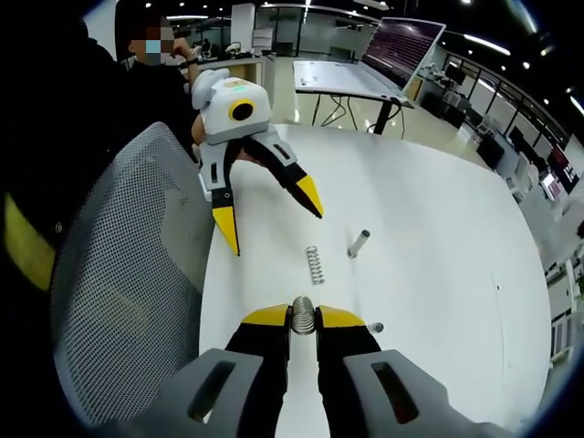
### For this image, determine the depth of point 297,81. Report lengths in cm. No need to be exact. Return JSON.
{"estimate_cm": 35}

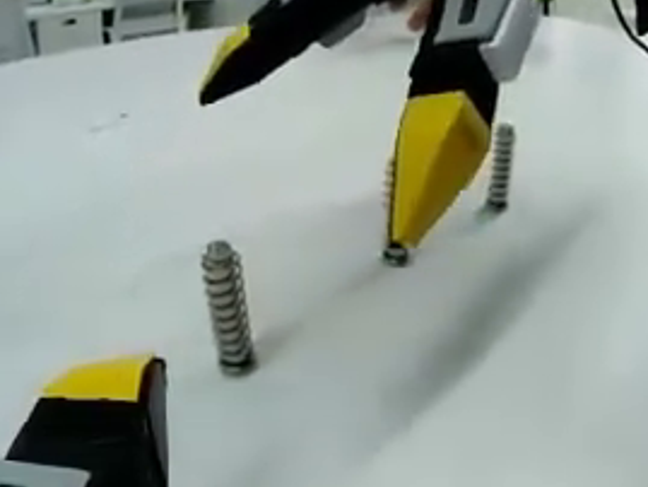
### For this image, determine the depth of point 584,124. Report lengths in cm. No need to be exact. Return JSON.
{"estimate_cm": 51}

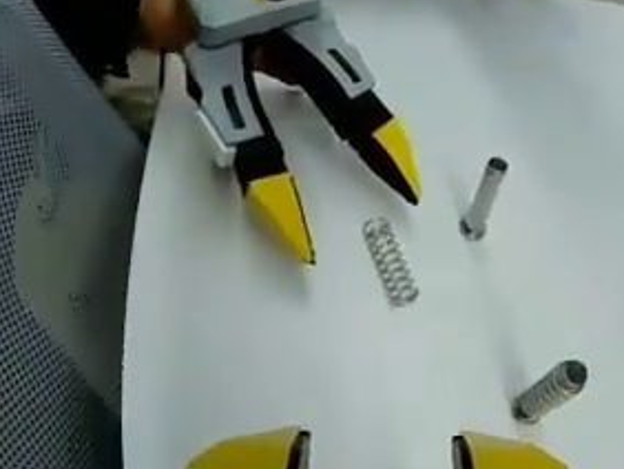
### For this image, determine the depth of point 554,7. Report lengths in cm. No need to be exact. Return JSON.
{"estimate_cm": 48}

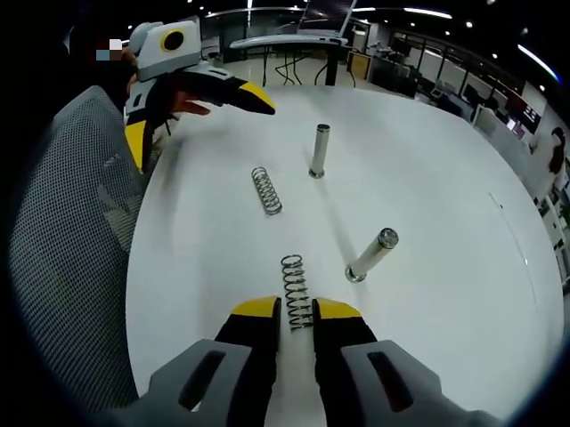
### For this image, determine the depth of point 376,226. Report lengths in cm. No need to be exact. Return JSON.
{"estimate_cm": 16}

